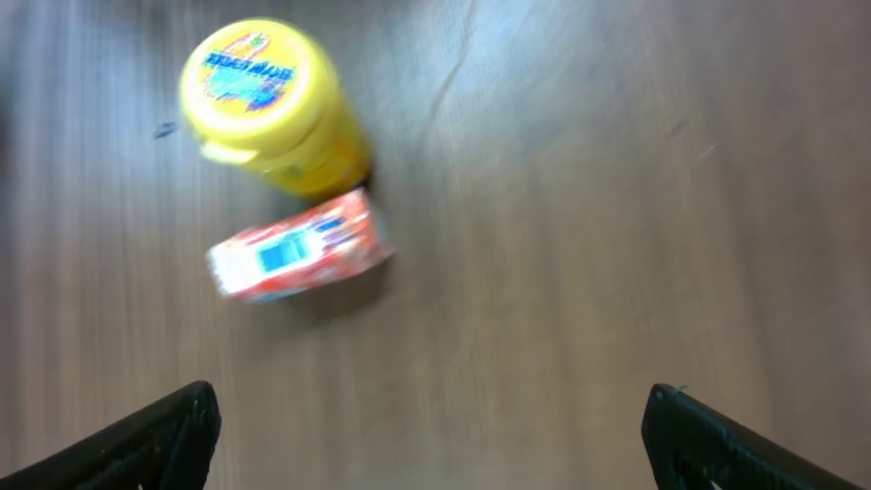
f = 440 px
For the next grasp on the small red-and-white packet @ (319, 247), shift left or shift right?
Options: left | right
left
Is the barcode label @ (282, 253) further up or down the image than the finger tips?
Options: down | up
up
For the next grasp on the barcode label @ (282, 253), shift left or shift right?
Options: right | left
left
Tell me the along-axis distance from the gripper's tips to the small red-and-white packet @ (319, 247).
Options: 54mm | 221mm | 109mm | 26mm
109mm
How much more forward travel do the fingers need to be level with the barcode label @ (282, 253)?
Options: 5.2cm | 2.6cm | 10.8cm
10.8cm
